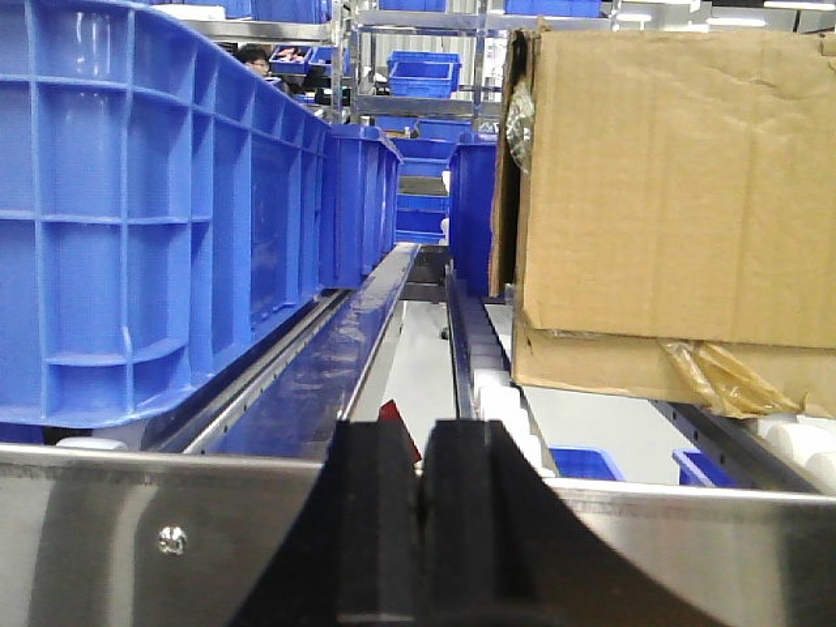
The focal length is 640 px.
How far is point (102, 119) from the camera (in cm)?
23.8
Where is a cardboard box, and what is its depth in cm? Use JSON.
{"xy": [666, 197], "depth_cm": 33.1}
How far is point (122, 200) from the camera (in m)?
0.246
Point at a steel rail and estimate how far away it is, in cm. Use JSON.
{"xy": [158, 523], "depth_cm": 18.8}
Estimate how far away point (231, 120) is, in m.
0.332
